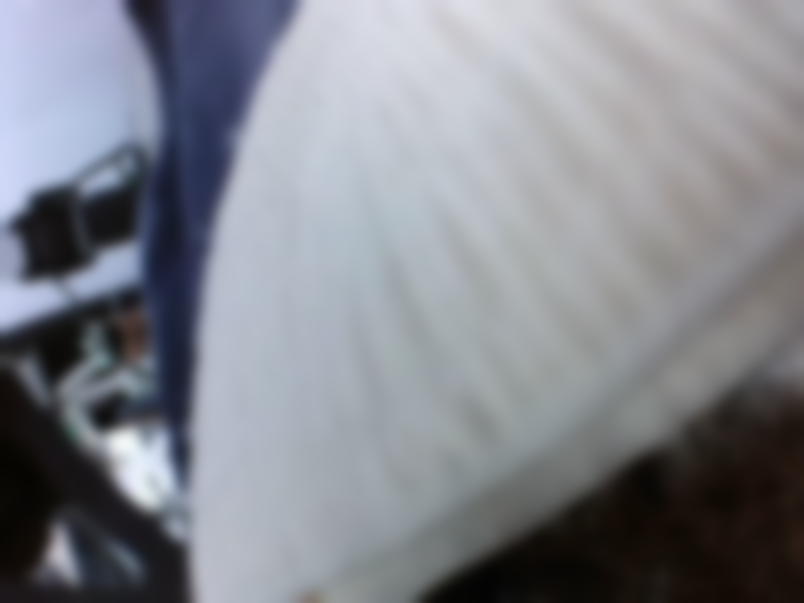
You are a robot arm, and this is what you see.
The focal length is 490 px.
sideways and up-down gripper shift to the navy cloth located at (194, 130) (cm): left 7 / up 9
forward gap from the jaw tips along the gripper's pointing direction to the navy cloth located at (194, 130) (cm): 7
